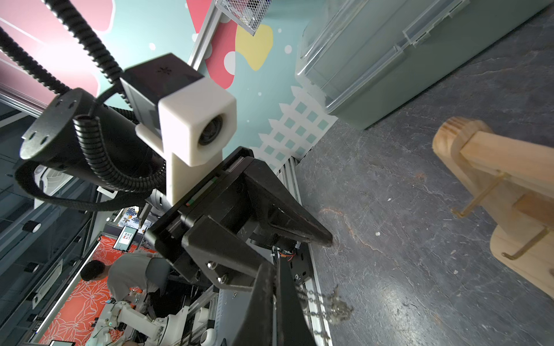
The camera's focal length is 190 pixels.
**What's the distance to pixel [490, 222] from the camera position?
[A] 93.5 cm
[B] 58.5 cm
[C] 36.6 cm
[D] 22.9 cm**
[D]

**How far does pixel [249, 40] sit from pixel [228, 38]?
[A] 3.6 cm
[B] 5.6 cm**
[B]

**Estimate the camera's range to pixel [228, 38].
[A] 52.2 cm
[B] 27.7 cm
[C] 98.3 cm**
[A]

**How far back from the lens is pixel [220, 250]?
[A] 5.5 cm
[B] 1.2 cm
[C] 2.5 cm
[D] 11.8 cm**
[D]

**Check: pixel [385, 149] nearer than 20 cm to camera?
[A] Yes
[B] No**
[B]

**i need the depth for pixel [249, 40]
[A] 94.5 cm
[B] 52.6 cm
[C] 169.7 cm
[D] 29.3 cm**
[B]

